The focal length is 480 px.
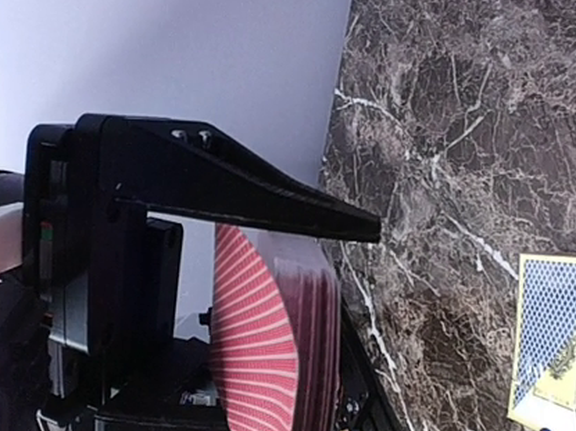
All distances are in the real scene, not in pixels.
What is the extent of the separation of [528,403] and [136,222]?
0.204 meters

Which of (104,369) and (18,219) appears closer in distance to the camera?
(18,219)

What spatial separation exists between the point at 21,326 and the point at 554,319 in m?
0.215

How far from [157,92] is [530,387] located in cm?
48.1

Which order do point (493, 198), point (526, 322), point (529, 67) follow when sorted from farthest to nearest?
point (493, 198), point (529, 67), point (526, 322)

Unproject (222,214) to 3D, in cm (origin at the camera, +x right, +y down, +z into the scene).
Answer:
(-1.7, 0.0, 12.1)

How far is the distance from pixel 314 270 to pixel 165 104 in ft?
1.584

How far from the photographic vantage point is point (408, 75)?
14.66 inches

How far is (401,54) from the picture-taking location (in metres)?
0.382

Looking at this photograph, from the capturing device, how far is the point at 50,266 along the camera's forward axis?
0.125m

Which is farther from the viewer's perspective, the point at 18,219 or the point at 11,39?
the point at 11,39

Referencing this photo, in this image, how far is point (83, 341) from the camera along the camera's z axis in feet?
0.411

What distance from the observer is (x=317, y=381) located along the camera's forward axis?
93mm

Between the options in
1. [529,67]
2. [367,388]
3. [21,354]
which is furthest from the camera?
[367,388]

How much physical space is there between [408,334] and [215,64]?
363 mm

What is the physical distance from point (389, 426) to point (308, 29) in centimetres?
43.6

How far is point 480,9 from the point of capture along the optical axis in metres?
0.276

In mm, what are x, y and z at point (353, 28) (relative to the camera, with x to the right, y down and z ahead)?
(70, -201, 480)

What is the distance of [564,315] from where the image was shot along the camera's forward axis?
0.192 m

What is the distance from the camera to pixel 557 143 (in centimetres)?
22.1

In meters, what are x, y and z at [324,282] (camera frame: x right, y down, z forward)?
(0.008, 0.014, 0.101)

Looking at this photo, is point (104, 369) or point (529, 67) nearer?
point (104, 369)

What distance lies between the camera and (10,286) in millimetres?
94
